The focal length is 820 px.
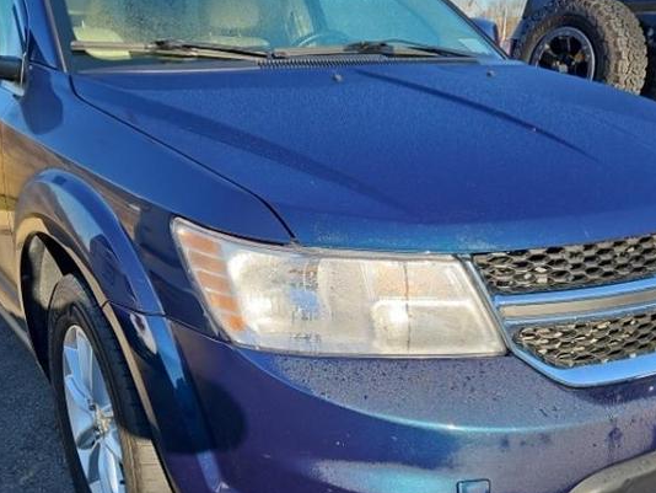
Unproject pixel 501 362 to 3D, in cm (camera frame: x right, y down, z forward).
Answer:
(32, 21, 150)

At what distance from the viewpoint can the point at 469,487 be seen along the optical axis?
1441 mm

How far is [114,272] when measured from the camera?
175 centimetres

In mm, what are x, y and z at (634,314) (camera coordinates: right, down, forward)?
(605, 134, 1616)

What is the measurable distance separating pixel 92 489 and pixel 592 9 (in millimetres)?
3788

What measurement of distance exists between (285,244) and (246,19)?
1.44 metres

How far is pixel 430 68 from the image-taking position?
2.58 meters

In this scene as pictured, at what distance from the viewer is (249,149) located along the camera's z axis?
171 centimetres

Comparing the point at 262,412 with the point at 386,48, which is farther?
the point at 386,48

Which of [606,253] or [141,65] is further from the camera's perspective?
[141,65]

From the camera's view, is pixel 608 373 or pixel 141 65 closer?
pixel 608 373

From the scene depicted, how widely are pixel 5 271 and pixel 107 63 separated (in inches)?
32.9

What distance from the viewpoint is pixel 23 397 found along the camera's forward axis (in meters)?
3.14

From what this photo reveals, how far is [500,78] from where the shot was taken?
8.30 ft

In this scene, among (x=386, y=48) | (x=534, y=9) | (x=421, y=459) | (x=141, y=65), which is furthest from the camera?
(x=534, y=9)

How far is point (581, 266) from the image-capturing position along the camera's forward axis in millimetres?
1569

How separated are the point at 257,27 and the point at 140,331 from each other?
4.48 feet

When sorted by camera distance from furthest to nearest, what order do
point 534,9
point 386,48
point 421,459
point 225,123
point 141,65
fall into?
1. point 534,9
2. point 386,48
3. point 141,65
4. point 225,123
5. point 421,459

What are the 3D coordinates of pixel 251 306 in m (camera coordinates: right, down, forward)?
(-0.14, 0.11, 1.51)

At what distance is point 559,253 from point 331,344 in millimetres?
468

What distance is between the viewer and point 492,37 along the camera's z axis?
3.24 metres

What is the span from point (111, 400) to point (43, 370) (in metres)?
0.75

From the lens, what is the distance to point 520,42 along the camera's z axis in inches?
212
